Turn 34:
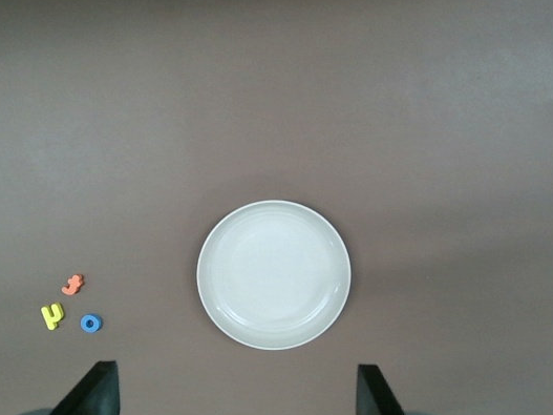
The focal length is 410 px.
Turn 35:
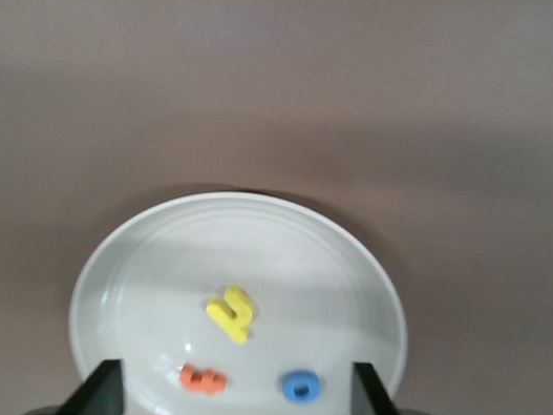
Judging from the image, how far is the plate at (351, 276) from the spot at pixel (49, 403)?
24.1 cm
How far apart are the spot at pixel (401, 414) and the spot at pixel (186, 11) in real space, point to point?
19.6 cm
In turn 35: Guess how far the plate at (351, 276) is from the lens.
23.6 cm
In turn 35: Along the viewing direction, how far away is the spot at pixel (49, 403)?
28.8 cm
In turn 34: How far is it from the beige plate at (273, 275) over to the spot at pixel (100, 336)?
25.5 cm
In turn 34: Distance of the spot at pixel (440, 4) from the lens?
51.3 cm
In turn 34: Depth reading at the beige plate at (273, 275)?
53.8 cm
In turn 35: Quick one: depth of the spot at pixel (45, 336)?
26.9 cm
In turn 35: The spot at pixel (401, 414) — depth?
11.3 cm
